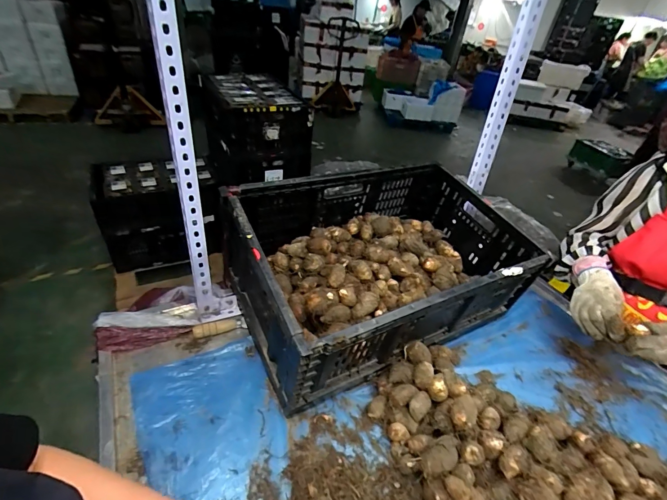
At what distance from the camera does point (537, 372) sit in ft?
2.431

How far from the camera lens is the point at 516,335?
0.820 meters

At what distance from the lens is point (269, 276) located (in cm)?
54.4

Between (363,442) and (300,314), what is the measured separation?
0.248 metres

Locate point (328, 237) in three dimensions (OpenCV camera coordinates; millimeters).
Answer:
(-11, -30, 815)

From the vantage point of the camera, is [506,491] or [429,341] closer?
[506,491]

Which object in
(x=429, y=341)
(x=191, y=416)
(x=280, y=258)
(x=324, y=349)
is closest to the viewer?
(x=324, y=349)

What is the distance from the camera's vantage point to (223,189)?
28.16 inches

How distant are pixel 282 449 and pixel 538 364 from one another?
57.8 centimetres

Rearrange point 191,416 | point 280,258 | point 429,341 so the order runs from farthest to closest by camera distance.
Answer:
1. point 280,258
2. point 429,341
3. point 191,416

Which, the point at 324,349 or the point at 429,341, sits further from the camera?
the point at 429,341

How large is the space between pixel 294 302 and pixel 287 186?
260 mm

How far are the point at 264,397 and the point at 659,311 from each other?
0.853 meters

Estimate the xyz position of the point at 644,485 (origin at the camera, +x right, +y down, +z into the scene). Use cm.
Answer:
(49.8, 37.7, 54.8)

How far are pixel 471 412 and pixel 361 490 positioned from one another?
0.211 metres

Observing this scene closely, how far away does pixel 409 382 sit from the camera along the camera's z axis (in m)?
0.633

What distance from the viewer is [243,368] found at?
26.35 inches

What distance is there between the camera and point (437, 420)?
57.9 centimetres

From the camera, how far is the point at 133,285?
1.932 meters

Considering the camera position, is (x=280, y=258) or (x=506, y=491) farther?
(x=280, y=258)

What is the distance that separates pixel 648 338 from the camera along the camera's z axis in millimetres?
651

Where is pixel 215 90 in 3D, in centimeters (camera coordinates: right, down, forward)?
(-69.2, -93.8, 201.5)

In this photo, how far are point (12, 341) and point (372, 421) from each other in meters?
1.817
